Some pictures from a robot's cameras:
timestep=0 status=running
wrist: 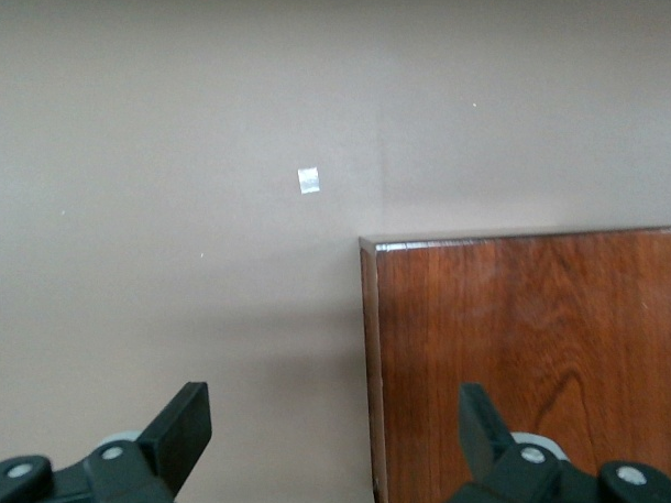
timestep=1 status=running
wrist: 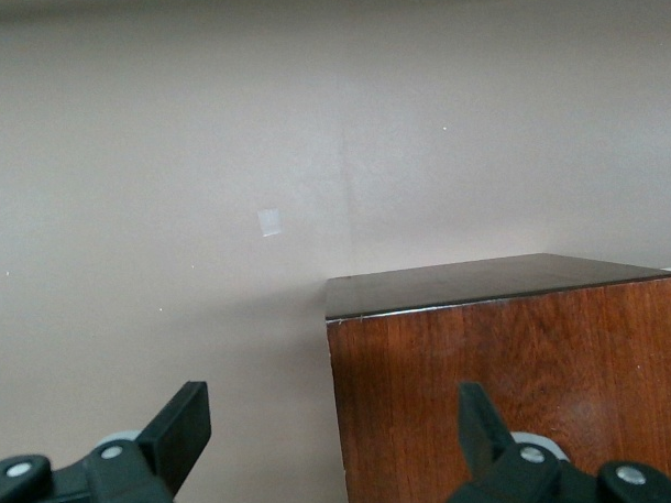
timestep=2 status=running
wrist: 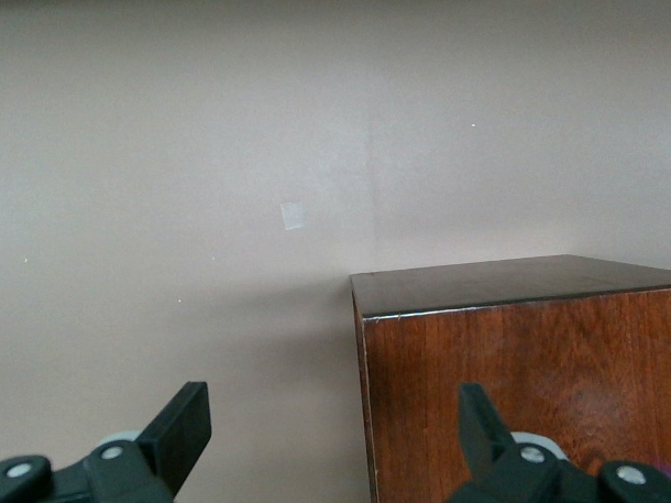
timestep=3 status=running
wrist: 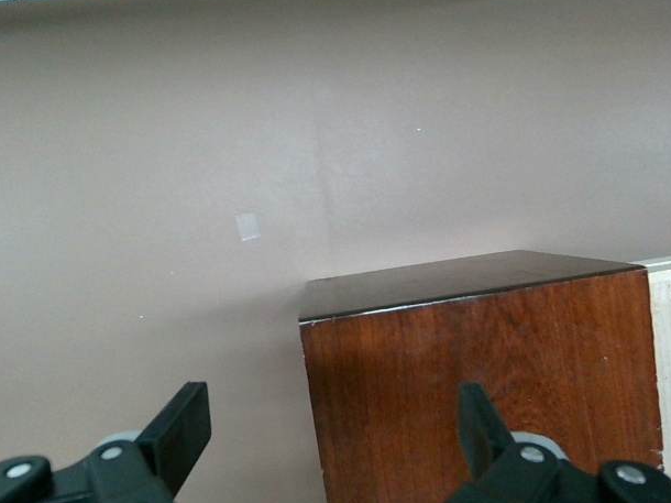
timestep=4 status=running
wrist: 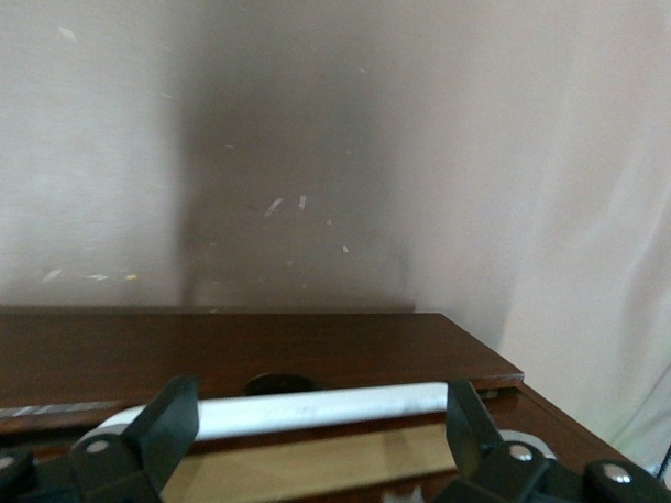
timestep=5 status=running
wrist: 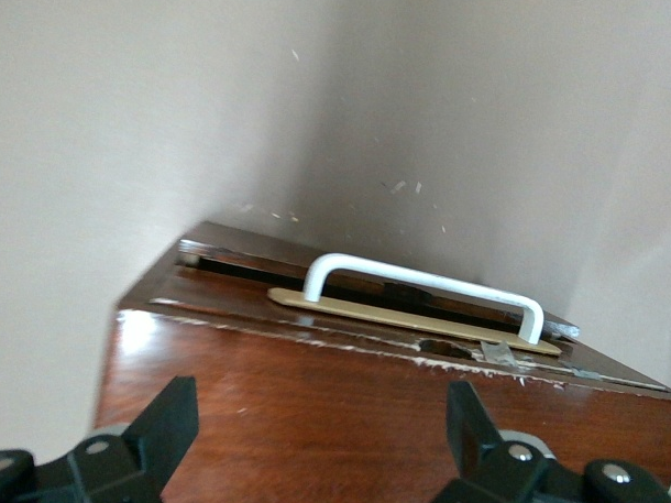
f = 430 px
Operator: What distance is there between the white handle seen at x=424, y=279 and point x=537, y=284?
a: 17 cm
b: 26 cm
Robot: b
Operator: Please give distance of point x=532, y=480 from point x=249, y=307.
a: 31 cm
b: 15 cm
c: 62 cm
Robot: b
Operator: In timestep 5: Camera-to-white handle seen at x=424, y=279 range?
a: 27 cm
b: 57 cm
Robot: a
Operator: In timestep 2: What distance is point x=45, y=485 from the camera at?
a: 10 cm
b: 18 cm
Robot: a
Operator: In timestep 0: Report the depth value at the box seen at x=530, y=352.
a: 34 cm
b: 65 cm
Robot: a
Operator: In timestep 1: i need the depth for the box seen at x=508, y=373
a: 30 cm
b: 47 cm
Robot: a
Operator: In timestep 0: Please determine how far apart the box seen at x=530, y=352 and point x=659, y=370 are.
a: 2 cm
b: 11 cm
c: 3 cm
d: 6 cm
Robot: b
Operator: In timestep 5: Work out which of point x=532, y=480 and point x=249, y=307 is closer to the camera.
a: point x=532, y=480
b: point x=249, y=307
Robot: a
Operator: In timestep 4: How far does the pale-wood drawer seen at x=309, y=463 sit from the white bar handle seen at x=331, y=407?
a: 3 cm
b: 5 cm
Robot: a
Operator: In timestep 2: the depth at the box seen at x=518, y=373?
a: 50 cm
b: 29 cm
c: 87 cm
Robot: b
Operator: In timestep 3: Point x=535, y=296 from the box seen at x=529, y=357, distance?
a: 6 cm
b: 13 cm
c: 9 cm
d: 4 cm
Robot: d
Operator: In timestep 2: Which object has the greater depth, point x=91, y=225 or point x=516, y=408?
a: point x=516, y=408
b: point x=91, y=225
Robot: b
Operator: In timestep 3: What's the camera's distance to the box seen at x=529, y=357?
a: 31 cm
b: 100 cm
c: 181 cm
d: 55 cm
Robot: a
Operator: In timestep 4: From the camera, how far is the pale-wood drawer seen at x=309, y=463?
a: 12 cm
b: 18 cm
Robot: b
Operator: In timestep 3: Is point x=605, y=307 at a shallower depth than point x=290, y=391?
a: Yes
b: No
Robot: a
